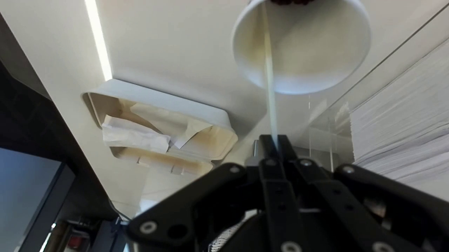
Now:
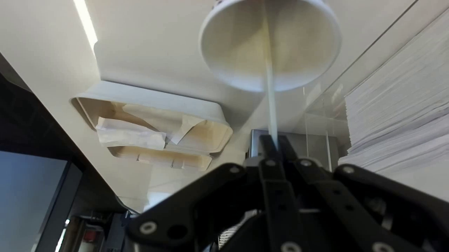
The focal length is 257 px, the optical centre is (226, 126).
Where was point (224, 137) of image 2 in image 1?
[228, 144]
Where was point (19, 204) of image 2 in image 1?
[7, 203]
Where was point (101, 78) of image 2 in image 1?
[113, 76]
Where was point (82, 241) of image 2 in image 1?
[67, 247]
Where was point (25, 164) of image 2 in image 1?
[18, 162]
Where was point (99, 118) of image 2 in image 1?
[106, 116]
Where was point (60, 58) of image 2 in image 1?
[76, 53]
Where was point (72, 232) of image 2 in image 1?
[57, 236]
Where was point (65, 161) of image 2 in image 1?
[59, 162]
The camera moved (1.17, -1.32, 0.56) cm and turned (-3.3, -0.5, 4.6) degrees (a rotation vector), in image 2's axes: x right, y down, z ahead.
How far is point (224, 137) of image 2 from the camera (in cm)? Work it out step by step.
In image 1: (228, 144)
Lens distortion: small
Without the rotation = (228, 144) rotated by (3.3, 0.5, -4.6) degrees = (231, 129)
Parallax in y = 129 − 137 = -8 px, too small to triangulate
Depth ≈ 43.7 cm
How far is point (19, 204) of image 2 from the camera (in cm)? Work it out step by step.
In image 1: (7, 203)
Lens distortion: small
Without the rotation = (7, 203) rotated by (3.3, 0.5, -4.6) degrees = (21, 203)
Parallax in x = 21 − 19 = 2 px, too small to triangulate
Depth ≈ 268.1 cm
